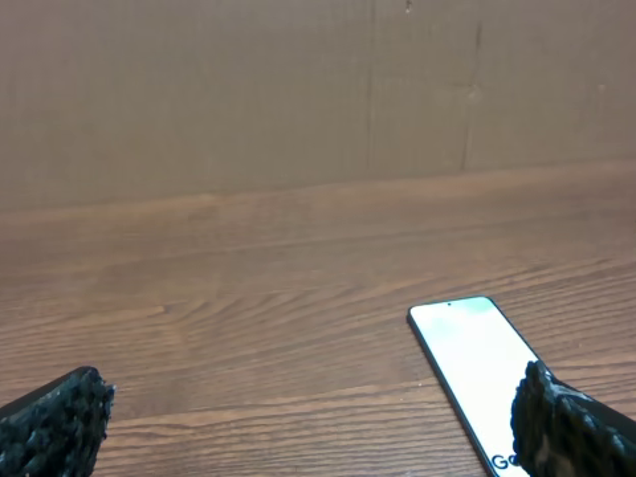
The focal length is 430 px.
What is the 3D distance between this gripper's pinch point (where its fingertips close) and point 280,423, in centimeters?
21.0

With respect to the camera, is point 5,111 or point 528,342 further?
point 5,111

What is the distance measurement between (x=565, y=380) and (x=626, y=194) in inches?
14.90

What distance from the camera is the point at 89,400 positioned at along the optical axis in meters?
0.09

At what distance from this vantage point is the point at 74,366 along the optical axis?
334 mm

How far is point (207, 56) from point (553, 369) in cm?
49.9

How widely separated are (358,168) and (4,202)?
495 mm

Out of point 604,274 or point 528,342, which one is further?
point 604,274

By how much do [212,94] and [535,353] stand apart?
46.8 cm

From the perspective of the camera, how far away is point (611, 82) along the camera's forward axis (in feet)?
2.03

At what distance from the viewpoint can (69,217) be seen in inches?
22.21

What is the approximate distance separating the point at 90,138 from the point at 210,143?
15.4cm

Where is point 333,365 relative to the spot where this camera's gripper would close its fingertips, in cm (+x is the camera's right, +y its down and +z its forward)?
(1.3, 6.2, 23.1)

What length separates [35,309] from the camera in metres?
0.40

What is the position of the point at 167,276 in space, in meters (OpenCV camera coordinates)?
(-0.153, 0.038, 0.437)

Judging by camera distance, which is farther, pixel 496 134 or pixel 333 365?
pixel 496 134

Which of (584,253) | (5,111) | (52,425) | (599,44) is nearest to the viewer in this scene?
(52,425)

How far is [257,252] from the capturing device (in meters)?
0.47

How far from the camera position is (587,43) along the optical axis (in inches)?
23.13

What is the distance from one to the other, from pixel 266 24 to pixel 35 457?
1.785 ft

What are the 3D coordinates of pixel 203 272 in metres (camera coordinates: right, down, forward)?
(-0.118, 0.035, 0.442)

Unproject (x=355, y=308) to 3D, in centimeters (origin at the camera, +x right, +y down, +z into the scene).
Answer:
(3.3, 6.2, 38.3)

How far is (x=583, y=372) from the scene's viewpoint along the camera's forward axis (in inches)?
12.18

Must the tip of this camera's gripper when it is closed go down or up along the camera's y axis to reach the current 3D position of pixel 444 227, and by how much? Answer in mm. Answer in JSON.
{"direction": "up", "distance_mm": 47}

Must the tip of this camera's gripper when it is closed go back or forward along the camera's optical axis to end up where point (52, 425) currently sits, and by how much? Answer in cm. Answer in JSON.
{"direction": "back", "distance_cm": 1.8}

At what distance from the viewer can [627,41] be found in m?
0.59

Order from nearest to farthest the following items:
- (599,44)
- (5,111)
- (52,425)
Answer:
1. (52,425)
2. (5,111)
3. (599,44)
